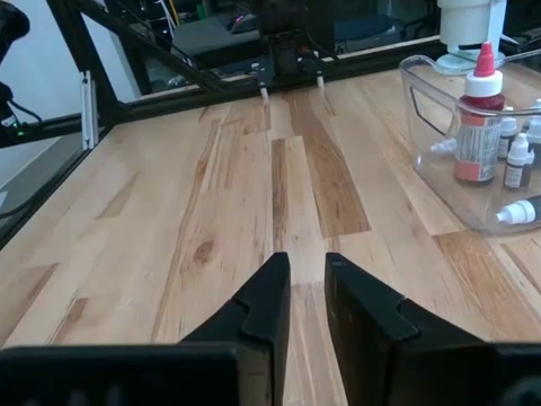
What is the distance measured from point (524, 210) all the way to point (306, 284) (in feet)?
0.581

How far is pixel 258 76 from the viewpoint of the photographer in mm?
706

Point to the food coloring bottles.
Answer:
[540,142]

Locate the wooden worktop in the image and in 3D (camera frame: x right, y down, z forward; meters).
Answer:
[213,193], at (-0.067, -0.011, 0.429)

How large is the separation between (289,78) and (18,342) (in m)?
0.583

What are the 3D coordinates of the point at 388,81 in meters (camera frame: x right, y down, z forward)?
(0.205, -0.211, 0.632)

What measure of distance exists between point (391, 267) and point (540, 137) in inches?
7.58

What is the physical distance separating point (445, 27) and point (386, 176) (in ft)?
1.206

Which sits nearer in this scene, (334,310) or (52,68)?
(334,310)

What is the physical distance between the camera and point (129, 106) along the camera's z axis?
0.756 m

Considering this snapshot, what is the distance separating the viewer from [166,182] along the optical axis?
48.1cm

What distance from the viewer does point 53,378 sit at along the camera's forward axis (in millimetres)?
35

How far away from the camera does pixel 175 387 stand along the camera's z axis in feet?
0.117

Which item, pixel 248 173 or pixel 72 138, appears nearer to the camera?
pixel 248 173

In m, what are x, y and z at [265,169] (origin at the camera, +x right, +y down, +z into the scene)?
(-0.006, -0.041, 0.452)

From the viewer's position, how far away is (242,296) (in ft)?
0.249

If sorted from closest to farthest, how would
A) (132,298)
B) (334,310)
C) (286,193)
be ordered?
(334,310) < (132,298) < (286,193)

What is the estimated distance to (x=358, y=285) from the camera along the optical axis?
0.081 m

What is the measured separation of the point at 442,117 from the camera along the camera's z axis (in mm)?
370
